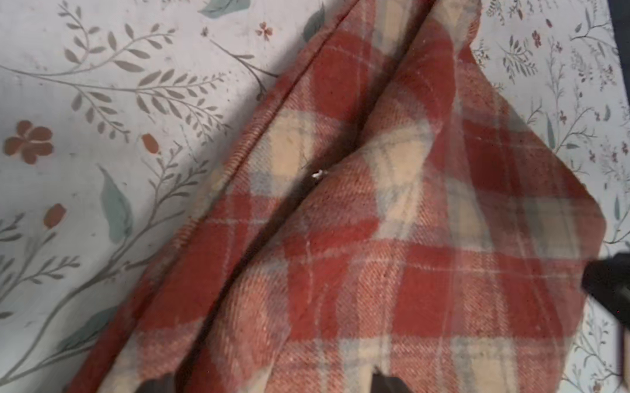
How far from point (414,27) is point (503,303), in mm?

Roughly 182 millimetres.

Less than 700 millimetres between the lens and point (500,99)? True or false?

True.

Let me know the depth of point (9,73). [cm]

Roughly 13.9 centimetres.

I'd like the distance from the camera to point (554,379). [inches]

Roughly 10.8 inches.

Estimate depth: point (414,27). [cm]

Roughly 28.2 centimetres.

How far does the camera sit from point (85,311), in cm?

Roughly 14.9 centimetres.

